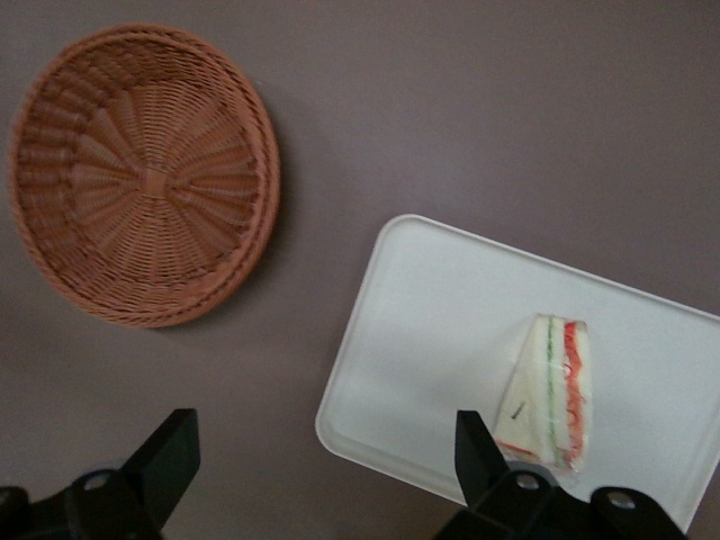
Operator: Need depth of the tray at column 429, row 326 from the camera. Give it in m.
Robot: 0.448
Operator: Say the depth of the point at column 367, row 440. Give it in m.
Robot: 0.463
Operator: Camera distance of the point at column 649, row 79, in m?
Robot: 0.406
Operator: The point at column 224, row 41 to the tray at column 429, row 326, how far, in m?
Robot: 0.370
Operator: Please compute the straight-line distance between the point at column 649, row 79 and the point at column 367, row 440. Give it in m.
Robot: 0.449
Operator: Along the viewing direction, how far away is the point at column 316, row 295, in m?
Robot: 0.462
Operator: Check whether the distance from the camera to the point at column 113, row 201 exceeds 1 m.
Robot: no
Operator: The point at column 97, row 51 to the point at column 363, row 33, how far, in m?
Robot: 0.263
